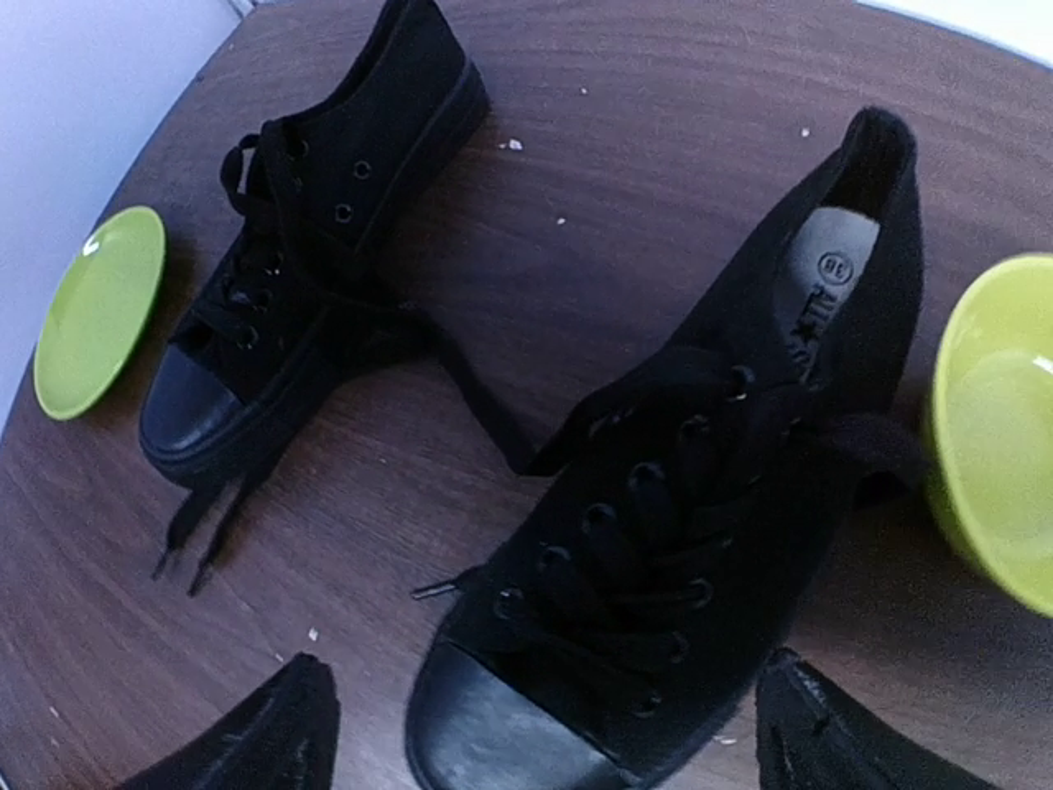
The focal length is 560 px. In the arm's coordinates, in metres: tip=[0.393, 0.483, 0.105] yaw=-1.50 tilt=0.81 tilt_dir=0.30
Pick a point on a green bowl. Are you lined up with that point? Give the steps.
Green bowl: pixel (1004, 428)
Going straight down, the gripper lands at: (584, 662)
Error right in the image ≈ 0.151 m
Error up in the image ≈ 0.056 m
Image right, in the arm's axes = (cos(yaw), sin(yaw)) = (cos(-1.50), sin(-1.50)) = (0.071, -0.997)
Image up, in the arm's axes = (-sin(yaw), cos(yaw)) = (0.997, 0.071)
Move = error right · image right + error up · image up = 0.151 · (0.071, -0.997) + 0.056 · (0.997, 0.071) = (0.067, -0.147) m
New position = tip + move = (0.393, 0.483) + (0.067, -0.147) = (0.460, 0.336) m
Distance to move = √(0.067² + (-0.147)²) = 0.162 m
Lined up (within 0.02 m)? 0.162 ≥ 0.02, so no
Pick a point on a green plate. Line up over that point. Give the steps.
Green plate: pixel (97, 306)
Going straight down, the gripper lands at: (584, 662)
Error right in the image ≈ -0.324 m
Error up in the image ≈ 0.182 m
Image right, in the arm's axes = (cos(yaw), sin(yaw)) = (cos(-1.50), sin(-1.50)) = (0.071, -0.997)
Image up, in the arm's axes = (-sin(yaw), cos(yaw)) = (0.997, 0.071)
Move = error right · image right + error up · image up = -0.324 · (0.071, -0.997) + 0.182 · (0.997, 0.071) = (0.158, 0.336) m
New position = tip + move = (0.393, 0.483) + (0.158, 0.336) = (0.551, 0.819) m
Distance to move = √(0.158² + 0.336²) = 0.371 m
Lined up to begin with (within 0.02 m)? 0.371 ≥ 0.02, so no
